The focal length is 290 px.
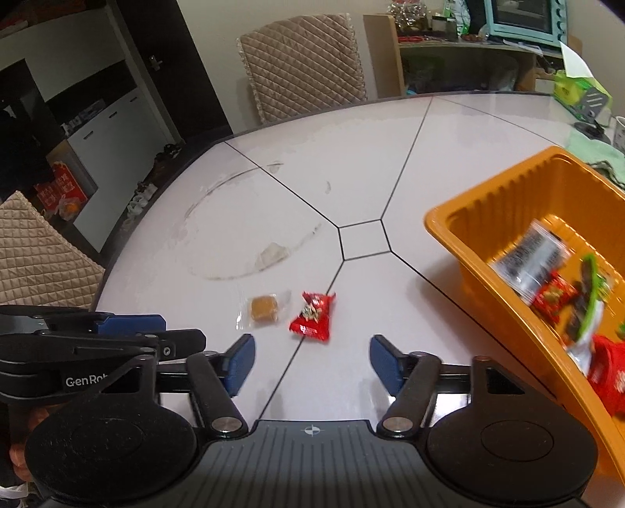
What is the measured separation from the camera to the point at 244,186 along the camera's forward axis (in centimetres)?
40.2

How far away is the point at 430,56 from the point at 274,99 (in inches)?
29.89

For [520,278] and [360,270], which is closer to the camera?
[520,278]

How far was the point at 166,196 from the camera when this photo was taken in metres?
0.464

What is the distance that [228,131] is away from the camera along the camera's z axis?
2.580 m

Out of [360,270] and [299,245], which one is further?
[299,245]

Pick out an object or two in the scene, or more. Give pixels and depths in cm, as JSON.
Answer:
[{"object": "red snack packet", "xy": [312, 316], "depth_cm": 22.1}]

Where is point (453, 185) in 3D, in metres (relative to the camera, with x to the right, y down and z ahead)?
(0.163, -0.096, 0.298)

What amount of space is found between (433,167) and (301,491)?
36.6cm

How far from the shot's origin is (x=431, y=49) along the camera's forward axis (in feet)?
3.209

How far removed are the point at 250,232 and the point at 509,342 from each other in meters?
0.283

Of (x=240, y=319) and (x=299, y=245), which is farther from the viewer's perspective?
(x=299, y=245)

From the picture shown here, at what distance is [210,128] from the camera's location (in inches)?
105.60

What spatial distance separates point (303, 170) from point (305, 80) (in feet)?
2.631

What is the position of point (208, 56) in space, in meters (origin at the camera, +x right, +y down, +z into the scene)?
(-0.462, -0.959, 1.001)

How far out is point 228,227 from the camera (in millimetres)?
348

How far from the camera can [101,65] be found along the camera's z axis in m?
1.605

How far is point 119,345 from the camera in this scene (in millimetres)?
114
